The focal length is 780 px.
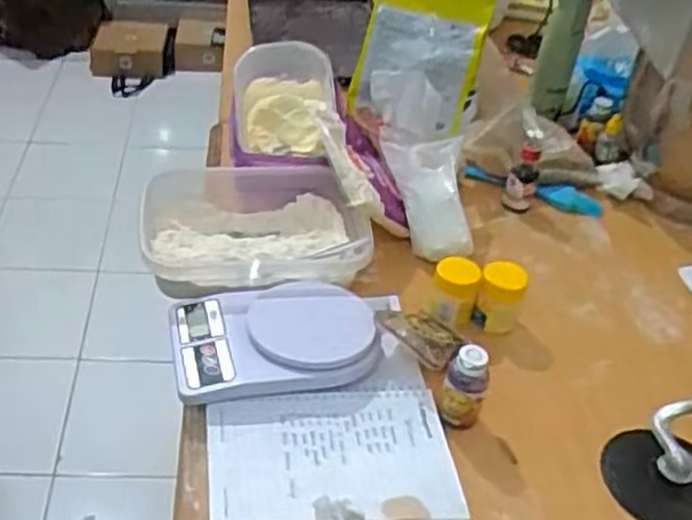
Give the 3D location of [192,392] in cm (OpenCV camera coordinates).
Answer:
(-13.8, 11.9, 69.4)

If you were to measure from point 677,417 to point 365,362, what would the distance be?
0.911 feet

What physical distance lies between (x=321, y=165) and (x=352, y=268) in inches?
6.61

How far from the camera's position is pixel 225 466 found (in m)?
0.67

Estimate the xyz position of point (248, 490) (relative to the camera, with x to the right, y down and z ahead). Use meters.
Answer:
(-0.081, 0.190, 0.647)

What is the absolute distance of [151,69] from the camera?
2.76 metres

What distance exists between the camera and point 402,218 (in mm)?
913

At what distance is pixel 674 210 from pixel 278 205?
1.650 feet

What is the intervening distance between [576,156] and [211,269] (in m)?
0.54

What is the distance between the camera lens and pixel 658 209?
1.04 meters

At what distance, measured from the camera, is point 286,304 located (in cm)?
79.6

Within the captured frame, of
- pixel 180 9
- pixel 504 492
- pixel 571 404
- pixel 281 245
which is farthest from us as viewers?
pixel 180 9

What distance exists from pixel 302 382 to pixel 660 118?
58.2 centimetres

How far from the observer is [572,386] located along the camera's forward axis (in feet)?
2.61

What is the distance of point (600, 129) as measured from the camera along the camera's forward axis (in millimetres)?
1094

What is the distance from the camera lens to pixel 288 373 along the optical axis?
2.354ft

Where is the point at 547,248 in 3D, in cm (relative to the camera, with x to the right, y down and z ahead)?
(24.0, -1.5, 97.4)

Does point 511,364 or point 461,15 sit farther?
point 461,15

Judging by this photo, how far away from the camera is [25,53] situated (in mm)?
2591

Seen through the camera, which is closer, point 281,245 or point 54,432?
point 281,245

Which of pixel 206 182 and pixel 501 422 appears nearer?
pixel 501 422

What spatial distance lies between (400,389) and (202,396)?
7.34 inches

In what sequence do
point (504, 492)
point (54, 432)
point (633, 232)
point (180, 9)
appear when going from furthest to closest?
point (180, 9)
point (54, 432)
point (633, 232)
point (504, 492)
